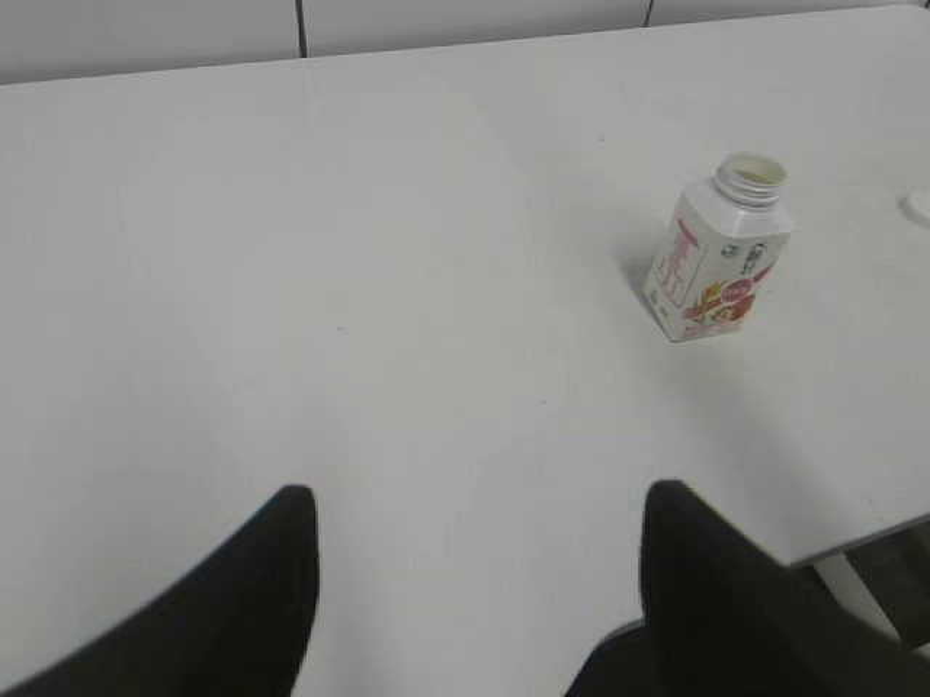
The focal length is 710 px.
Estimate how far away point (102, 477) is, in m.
0.319
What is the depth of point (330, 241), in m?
0.434
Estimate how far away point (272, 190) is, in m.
0.463
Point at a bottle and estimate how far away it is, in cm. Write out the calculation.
Location: (731, 225)
Edges: (672, 224), (767, 273)
Span in the image = sqrt((767 - 672)**2 + (273 - 224)**2) = 107 px
Physical span ~ 5.5 cm
Depth = focal length * physical span / span in the image = 710 * 5.5 / 107 = 36.5 cm
